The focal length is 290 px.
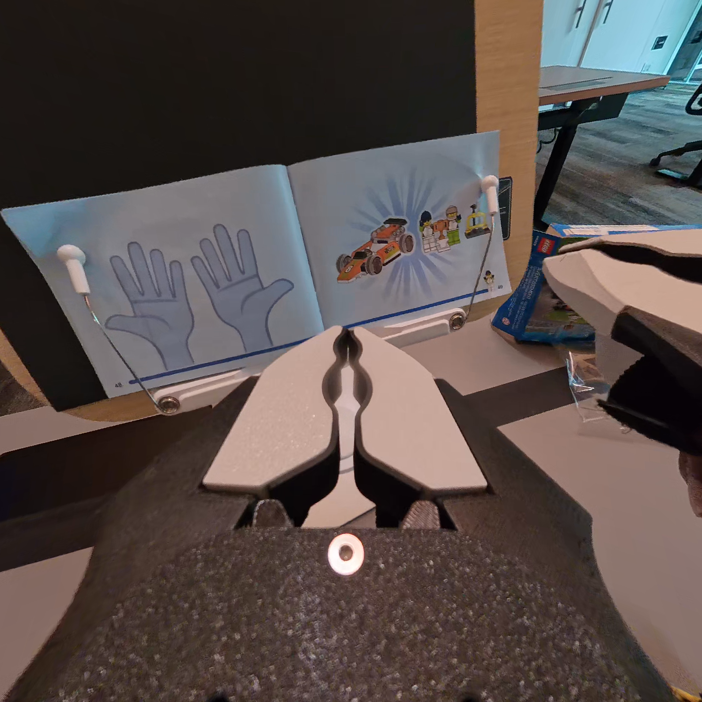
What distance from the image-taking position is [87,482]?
0.32 metres

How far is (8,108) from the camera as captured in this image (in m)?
0.13

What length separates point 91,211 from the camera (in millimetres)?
145

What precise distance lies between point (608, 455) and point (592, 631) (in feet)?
1.12

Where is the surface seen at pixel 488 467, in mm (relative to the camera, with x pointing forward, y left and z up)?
(68, -32, -27)

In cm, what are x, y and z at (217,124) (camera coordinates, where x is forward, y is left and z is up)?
(14.5, 6.6, 11.2)

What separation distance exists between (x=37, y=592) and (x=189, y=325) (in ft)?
1.01

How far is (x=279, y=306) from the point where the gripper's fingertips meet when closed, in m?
0.06

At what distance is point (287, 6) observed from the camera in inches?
5.44

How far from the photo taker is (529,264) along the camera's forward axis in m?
0.34

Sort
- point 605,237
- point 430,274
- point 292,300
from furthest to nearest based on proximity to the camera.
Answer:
point 430,274 > point 292,300 > point 605,237

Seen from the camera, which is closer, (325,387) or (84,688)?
(84,688)

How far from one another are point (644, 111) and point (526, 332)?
5.50 m

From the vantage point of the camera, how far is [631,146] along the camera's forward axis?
2.85 meters

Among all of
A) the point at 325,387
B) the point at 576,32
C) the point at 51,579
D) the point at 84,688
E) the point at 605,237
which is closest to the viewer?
the point at 84,688

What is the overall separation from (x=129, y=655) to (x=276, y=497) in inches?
1.15

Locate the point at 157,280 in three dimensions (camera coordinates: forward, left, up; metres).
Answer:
(0.160, 0.105, 0.038)

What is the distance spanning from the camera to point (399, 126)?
16.7 centimetres

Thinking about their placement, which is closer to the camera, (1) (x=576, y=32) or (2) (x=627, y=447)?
(2) (x=627, y=447)

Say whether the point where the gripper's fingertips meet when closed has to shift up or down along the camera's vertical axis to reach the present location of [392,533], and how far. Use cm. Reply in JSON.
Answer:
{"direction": "down", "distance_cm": 4.1}

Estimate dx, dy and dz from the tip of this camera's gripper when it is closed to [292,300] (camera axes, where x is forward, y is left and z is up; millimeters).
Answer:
(33, 34, 21)

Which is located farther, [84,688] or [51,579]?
[51,579]

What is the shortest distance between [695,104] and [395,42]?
3.77m

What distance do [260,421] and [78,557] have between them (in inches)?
13.79

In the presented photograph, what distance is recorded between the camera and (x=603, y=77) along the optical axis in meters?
1.42

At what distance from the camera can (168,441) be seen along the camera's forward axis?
35.0cm

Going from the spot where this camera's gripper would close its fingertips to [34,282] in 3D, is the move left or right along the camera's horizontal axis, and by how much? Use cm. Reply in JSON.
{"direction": "left", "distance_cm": 16.1}
